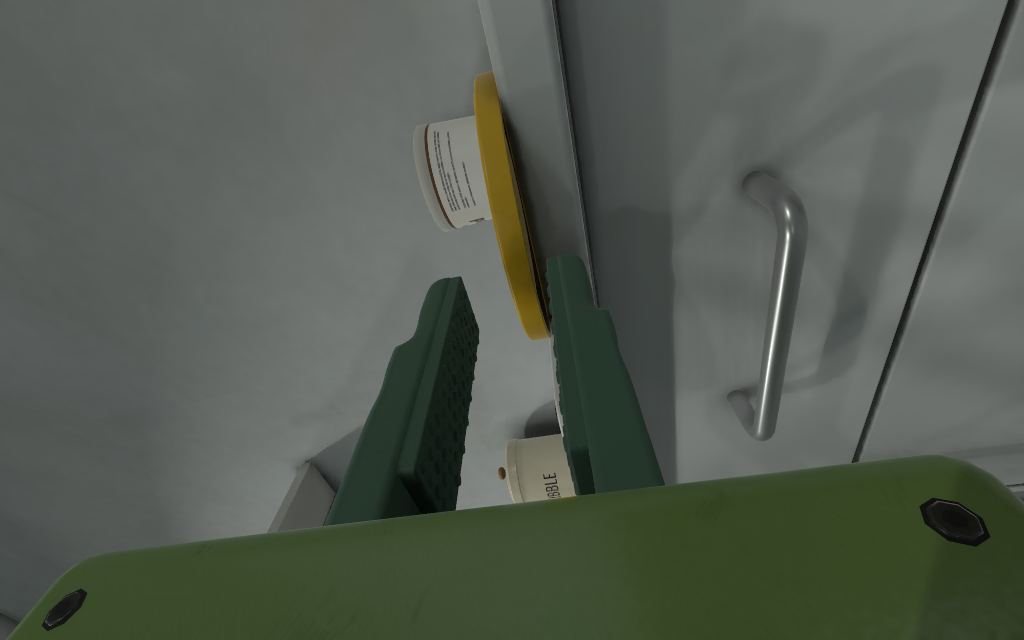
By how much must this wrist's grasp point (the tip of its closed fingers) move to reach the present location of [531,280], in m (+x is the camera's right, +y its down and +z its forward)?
(0.007, 0.002, 0.002)

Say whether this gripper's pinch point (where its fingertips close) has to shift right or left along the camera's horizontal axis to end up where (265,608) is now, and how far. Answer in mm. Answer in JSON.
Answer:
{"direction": "left", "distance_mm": 26}

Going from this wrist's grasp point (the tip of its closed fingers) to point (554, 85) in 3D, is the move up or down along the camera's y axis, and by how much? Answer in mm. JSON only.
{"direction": "up", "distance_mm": 61}

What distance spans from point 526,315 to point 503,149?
2.31 inches

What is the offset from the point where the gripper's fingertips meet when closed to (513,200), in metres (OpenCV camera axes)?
(0.001, -0.023, -0.009)

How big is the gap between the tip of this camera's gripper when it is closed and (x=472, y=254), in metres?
0.458

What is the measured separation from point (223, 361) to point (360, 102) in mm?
499

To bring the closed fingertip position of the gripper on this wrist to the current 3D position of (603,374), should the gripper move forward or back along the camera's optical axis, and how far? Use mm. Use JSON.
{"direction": "back", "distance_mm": 66}

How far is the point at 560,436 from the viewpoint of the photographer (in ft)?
2.394

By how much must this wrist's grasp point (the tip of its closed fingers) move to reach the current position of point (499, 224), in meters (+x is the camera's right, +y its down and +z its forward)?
(-0.004, -0.016, -0.007)

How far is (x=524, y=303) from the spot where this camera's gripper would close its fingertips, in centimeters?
1.3

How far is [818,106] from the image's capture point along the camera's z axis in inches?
6.54

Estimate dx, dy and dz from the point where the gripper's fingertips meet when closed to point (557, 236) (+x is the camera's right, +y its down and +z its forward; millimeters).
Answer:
(18, -18, 22)

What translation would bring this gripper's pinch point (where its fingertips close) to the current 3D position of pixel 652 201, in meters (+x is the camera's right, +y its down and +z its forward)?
(0.063, -0.037, 0.043)

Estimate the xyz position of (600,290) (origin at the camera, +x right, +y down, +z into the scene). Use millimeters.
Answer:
(45, -15, 214)

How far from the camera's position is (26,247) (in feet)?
1.962

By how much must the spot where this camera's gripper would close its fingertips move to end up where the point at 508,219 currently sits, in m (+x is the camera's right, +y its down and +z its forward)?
(-0.001, -0.018, -0.007)

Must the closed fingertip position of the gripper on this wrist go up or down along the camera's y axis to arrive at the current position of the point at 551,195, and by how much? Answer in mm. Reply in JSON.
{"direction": "up", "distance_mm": 31}

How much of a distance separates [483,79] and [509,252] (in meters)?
0.066

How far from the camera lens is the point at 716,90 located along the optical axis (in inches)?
6.44
